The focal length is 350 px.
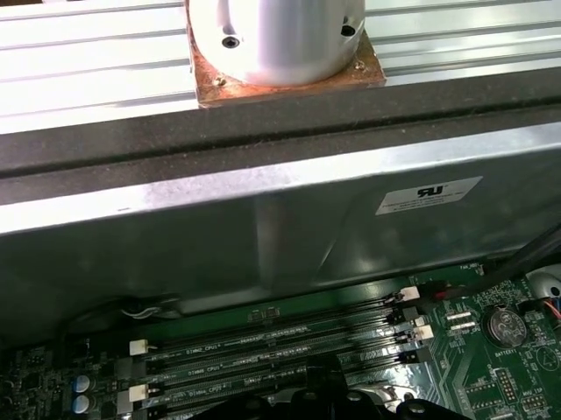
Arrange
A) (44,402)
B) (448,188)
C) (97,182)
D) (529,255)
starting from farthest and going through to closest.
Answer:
(44,402), (529,255), (448,188), (97,182)

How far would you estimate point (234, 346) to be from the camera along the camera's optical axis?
185 mm

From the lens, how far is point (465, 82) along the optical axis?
0.068m

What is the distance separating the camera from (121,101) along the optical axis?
280mm

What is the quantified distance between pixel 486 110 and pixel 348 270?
11.7 centimetres

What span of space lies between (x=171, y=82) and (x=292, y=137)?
26.4 centimetres

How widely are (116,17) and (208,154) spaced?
0.344 metres

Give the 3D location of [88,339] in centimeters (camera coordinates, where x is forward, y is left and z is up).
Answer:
(18.4, 10.3, -6.8)

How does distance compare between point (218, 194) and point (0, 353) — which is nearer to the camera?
point (218, 194)

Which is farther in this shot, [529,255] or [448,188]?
[529,255]

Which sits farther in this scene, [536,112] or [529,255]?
[529,255]

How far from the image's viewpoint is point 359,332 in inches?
7.49

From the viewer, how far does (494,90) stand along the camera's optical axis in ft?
0.224

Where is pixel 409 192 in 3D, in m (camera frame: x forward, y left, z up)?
(0.103, -0.038, 0.006)

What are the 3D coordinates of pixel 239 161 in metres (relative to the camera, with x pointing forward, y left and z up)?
(0.061, 0.007, 0.009)

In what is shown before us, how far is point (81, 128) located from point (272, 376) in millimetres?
159

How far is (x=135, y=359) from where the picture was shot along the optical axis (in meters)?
0.169

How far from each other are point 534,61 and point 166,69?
331mm

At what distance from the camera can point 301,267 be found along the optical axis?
15.1 centimetres

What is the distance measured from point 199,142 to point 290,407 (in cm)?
7.8

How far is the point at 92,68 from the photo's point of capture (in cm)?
29.3

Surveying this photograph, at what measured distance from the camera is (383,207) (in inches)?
4.32

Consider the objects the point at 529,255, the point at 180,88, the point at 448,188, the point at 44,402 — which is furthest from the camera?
the point at 180,88
